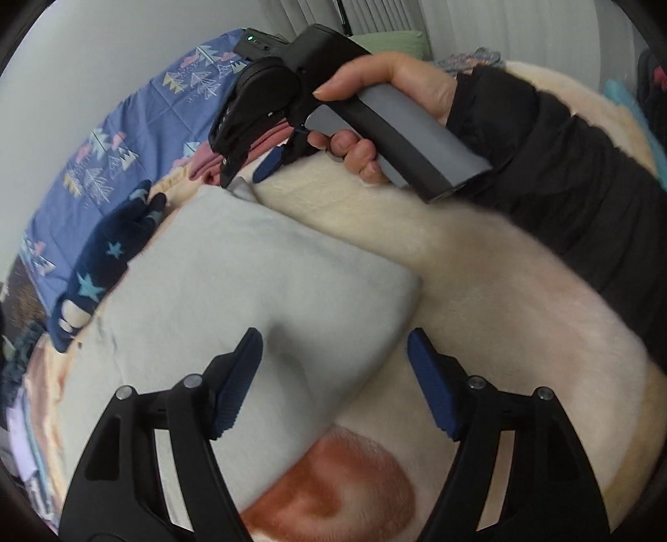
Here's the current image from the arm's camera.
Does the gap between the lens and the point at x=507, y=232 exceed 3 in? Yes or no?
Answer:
yes
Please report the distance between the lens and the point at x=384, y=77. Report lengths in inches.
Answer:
4.7 in
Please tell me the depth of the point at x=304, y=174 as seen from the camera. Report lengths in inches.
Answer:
8.5 in
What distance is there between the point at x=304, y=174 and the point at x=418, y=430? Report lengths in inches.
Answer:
8.1 in
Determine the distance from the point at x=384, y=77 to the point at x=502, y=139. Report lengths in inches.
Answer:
3.0 in
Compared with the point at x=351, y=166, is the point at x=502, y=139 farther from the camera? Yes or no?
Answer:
no
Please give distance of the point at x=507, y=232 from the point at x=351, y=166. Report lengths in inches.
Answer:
4.0 in
